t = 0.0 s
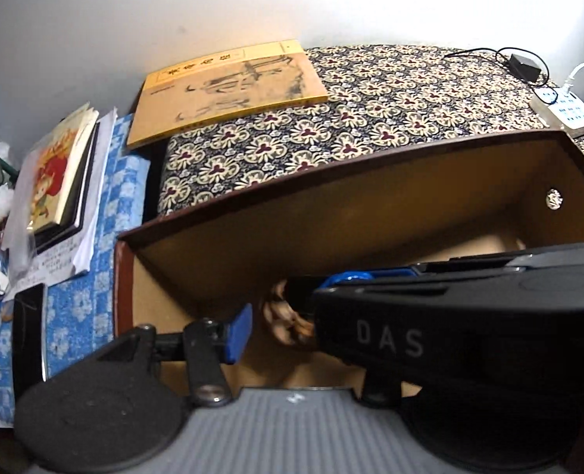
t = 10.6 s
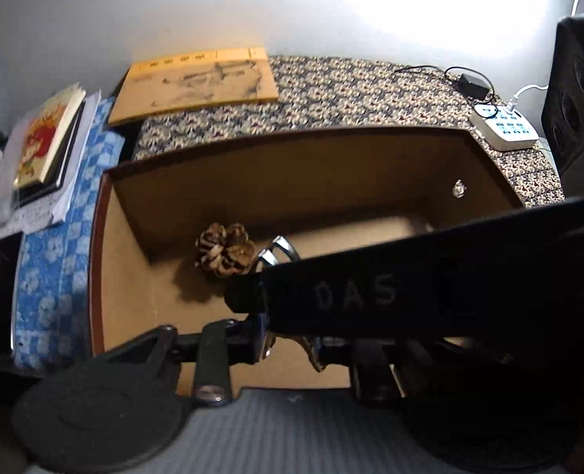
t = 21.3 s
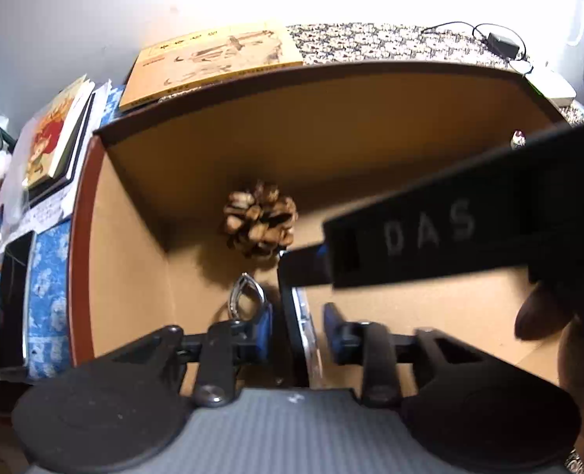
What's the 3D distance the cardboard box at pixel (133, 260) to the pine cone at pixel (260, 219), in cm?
8.2 centimetres

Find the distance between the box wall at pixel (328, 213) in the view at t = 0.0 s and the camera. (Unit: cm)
15.1 centimetres

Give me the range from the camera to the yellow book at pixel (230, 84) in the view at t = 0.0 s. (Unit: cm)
33.1 centimetres

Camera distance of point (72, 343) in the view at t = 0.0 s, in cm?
20.8 centimetres

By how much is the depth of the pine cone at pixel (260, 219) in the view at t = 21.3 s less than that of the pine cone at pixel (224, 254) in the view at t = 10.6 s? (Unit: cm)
3.7 centimetres

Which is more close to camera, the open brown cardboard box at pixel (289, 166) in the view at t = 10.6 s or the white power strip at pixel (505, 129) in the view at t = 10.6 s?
the open brown cardboard box

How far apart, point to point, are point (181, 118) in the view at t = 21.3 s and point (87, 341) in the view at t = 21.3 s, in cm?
11.6 centimetres

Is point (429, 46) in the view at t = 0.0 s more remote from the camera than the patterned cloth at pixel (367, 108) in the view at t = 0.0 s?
yep

